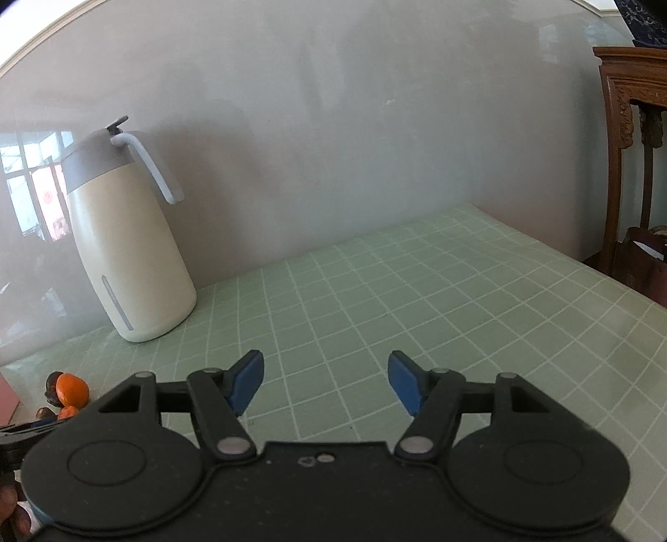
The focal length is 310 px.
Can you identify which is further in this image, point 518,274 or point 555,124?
point 555,124

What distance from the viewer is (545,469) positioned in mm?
41

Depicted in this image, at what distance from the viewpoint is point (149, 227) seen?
12.91 inches

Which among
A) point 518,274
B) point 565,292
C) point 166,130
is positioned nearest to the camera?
point 565,292

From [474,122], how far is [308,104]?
0.31 meters

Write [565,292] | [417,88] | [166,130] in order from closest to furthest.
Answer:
1. [565,292]
2. [166,130]
3. [417,88]

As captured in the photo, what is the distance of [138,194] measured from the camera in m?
0.31

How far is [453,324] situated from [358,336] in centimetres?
8.7

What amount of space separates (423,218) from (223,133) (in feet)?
1.13

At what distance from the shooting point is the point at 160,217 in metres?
0.35

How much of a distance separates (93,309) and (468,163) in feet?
2.42

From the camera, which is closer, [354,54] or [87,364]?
[87,364]

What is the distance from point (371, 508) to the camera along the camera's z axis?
4.1 cm

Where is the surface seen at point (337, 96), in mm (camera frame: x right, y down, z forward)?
(17, -285, 415)

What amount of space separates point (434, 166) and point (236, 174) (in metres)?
0.33

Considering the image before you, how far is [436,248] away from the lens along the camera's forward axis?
392 mm

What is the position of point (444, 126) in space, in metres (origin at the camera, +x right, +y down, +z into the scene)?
(0.207, -0.275, 0.465)

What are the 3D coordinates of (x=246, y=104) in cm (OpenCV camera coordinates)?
(-11.5, -26.2, 39.2)

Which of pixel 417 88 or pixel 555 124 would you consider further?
pixel 555 124

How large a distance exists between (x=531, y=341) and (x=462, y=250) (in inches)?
7.21

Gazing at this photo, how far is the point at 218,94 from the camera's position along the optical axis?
376mm

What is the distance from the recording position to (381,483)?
4.7 centimetres

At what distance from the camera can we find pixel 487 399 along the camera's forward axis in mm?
80
